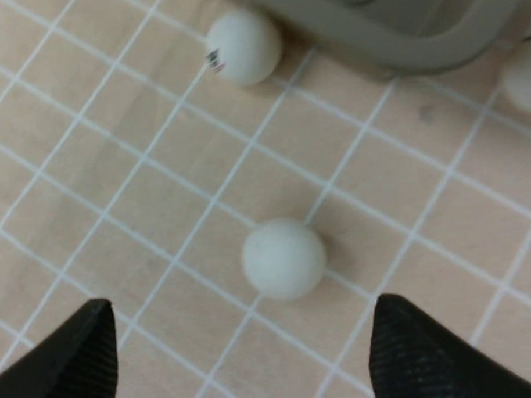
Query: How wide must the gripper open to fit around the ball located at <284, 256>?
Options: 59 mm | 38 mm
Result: 38 mm
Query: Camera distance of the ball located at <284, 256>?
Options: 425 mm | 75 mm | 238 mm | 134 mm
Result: 238 mm
